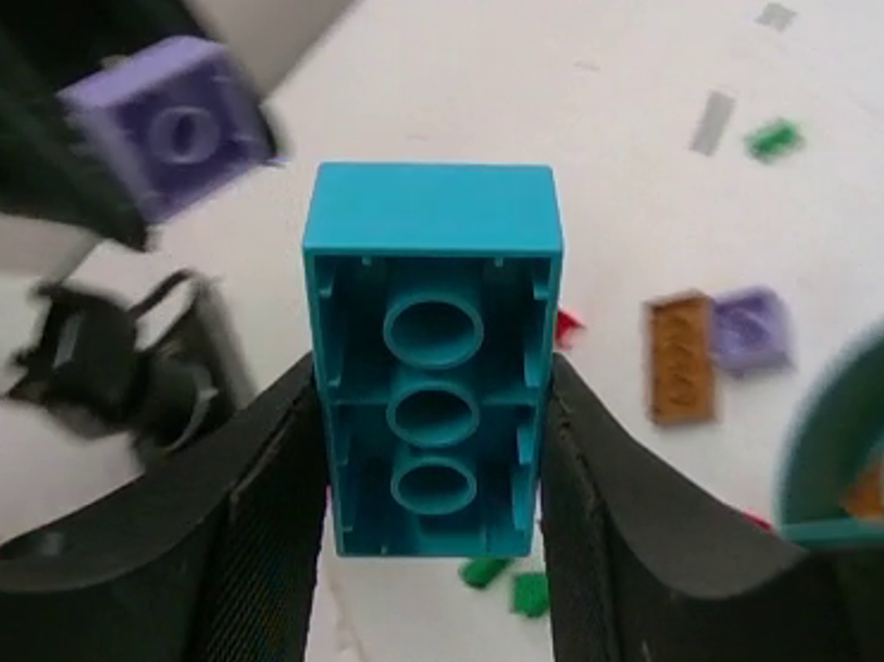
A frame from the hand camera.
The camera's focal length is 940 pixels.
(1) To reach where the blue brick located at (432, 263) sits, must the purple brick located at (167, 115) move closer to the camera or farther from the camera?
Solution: closer
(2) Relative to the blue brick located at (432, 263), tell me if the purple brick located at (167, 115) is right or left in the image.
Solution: left
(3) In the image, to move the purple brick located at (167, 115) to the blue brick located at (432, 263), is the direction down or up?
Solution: down
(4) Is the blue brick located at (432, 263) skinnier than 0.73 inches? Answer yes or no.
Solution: No
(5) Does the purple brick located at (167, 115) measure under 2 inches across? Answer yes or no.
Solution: Yes
